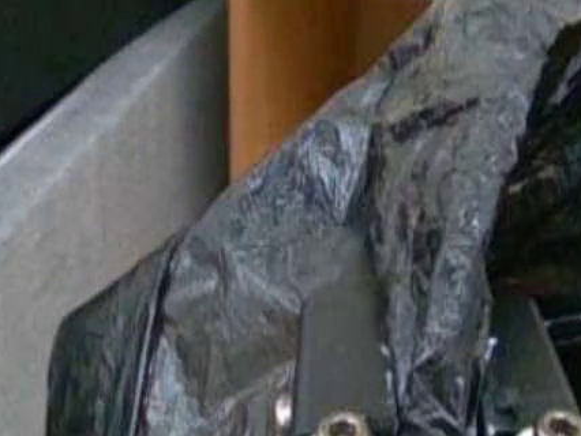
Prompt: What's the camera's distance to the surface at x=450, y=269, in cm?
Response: 10.7 cm

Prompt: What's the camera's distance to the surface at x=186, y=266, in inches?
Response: 6.3 in

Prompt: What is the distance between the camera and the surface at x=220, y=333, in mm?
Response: 147 mm

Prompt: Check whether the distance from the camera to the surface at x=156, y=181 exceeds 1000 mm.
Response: Nope

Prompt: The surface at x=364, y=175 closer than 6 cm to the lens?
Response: Nope

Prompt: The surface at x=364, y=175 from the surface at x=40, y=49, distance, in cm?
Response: 42.2 cm

